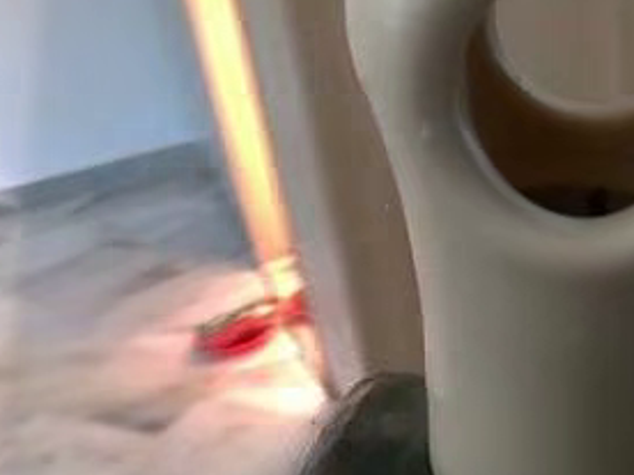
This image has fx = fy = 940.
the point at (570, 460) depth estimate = 0.06 meters
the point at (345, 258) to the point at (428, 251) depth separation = 0.98 meters
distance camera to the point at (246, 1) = 1.16 meters
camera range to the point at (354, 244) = 1.04 meters
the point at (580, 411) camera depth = 0.06 meters
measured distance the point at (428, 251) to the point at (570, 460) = 0.02 meters
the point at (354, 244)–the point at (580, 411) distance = 0.98 meters
